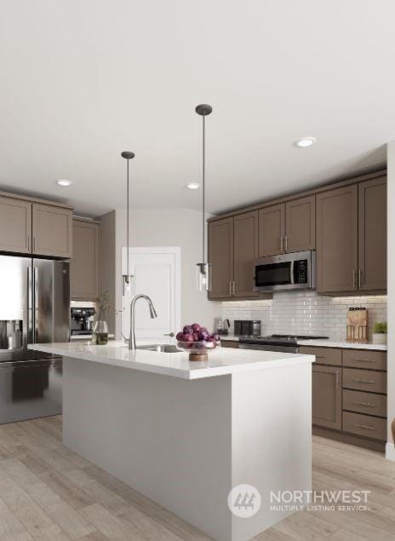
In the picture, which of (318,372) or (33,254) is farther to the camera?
(33,254)

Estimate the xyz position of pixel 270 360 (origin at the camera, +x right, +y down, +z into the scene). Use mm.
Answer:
(398, 493, 2328)

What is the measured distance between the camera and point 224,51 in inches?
90.0

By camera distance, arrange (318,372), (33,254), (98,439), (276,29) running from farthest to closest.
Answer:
(33,254) > (318,372) > (98,439) > (276,29)

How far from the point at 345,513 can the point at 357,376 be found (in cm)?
148

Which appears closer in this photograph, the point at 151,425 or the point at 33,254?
the point at 151,425

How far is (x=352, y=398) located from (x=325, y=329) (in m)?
1.07

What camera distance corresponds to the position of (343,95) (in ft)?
8.99

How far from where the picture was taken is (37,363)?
4.76 metres

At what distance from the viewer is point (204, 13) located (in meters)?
2.00

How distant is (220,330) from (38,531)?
12.2ft

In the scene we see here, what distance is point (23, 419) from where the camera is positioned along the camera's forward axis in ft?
15.0

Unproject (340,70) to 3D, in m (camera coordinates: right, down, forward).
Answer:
(0.83, -1.15, 2.45)

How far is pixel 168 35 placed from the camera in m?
2.16

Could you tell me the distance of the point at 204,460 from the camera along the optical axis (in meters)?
2.34

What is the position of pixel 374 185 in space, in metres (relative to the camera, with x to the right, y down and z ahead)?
(1.67, -0.81, 4.03)

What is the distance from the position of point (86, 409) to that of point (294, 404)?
5.86 feet

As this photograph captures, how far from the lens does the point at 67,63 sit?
240 centimetres

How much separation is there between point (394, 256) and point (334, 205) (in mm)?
1057

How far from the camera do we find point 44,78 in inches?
101

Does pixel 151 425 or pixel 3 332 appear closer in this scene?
pixel 151 425

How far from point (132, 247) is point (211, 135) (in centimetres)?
262

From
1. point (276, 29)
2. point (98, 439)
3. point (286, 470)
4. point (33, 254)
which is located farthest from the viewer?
point (33, 254)
